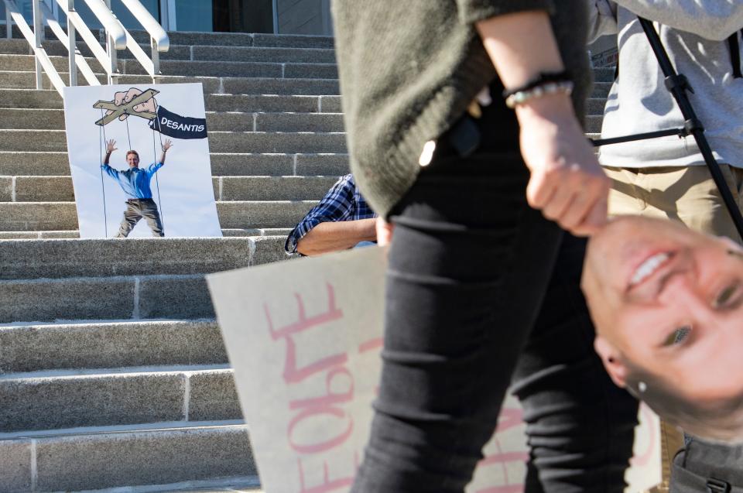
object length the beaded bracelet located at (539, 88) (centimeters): 6.9
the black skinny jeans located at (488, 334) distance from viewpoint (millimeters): 1498
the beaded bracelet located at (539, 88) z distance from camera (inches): 57.5
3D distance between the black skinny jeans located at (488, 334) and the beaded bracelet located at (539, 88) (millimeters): 259
